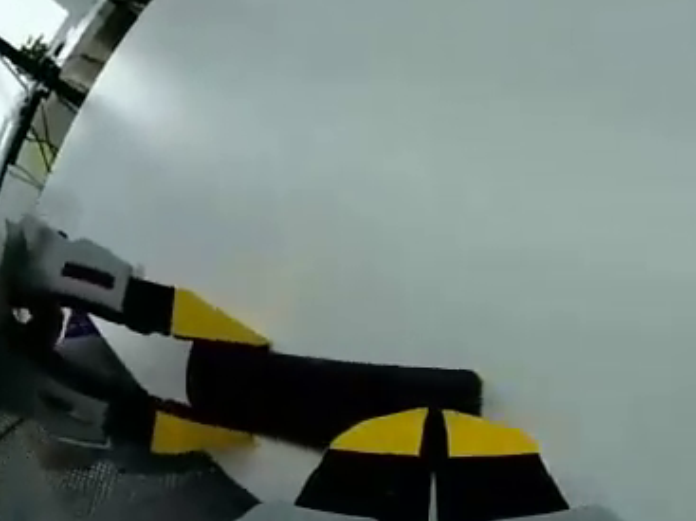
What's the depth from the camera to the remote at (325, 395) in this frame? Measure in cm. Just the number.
15.0
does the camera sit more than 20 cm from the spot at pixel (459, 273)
No
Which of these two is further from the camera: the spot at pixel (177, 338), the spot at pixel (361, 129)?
spot at pixel (361, 129)
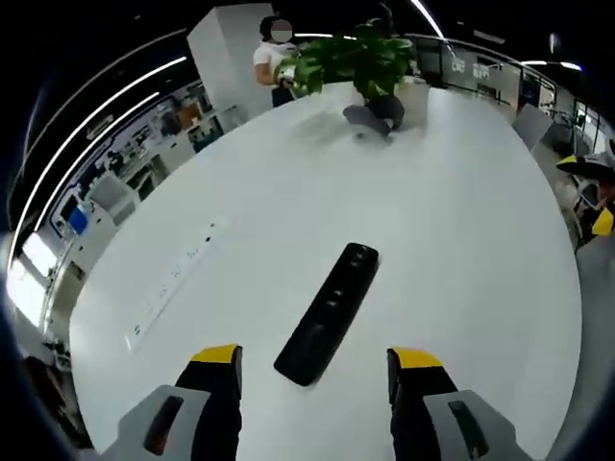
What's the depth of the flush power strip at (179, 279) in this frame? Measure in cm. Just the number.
26.5
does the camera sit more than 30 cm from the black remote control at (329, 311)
No
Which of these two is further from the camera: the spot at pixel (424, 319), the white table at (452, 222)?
white table at (452, 222)
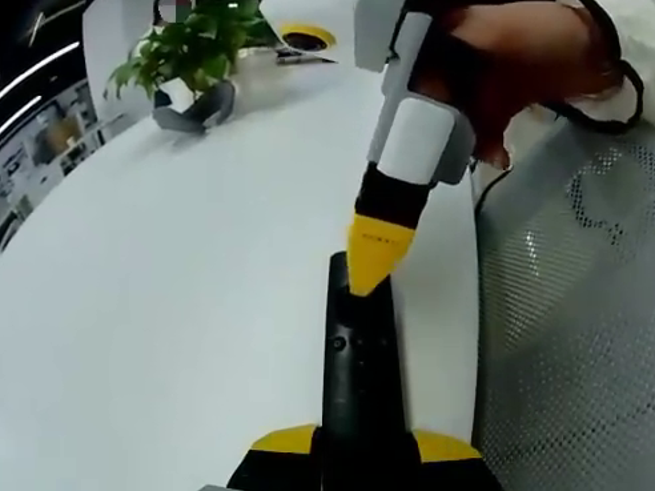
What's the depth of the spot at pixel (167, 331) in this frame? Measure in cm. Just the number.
16.5
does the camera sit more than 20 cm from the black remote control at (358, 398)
No
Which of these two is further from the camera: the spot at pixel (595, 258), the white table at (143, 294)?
white table at (143, 294)
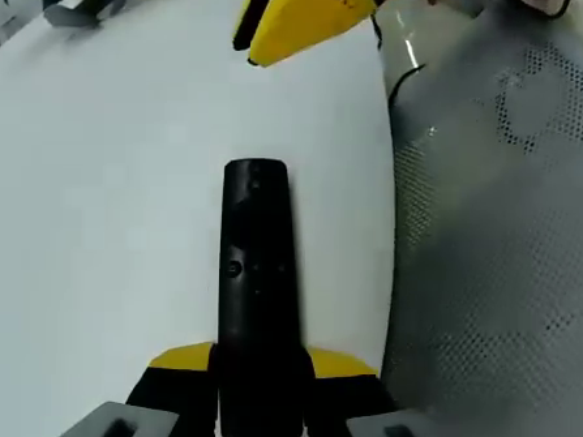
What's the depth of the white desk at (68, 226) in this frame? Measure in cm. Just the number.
14.4
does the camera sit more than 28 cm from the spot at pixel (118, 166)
No
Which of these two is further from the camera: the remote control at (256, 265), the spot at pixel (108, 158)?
spot at pixel (108, 158)
